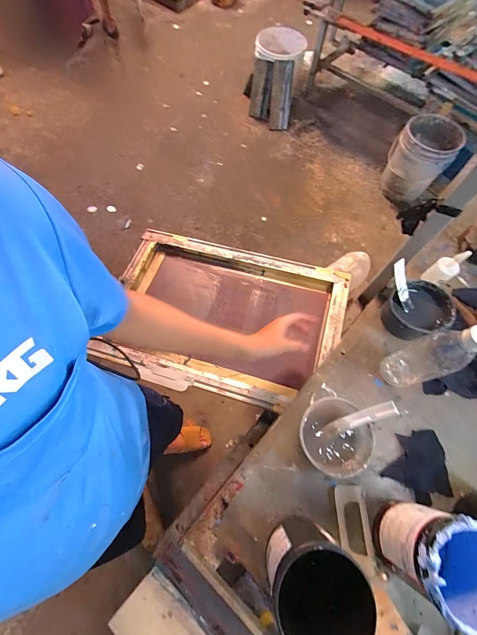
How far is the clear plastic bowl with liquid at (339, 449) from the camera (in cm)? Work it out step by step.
Endpoints: (336, 396), (336, 480)
True span ≈ 14.2 cm
Apparent span = 480 - 396 = 84 px
Focal length ≈ 300 px
Distance from the camera = focal length · true span / apparent span = 300 · 14.2 / 84 = 50.7 cm
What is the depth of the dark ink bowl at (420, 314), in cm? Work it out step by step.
Endpoints: (380, 314), (456, 314)
True span ≈ 15.2 cm
Apparent span = 456 - 380 = 76 px
Distance from the camera = focal length · true span / apparent span = 300 · 15.2 / 76 = 60.0 cm
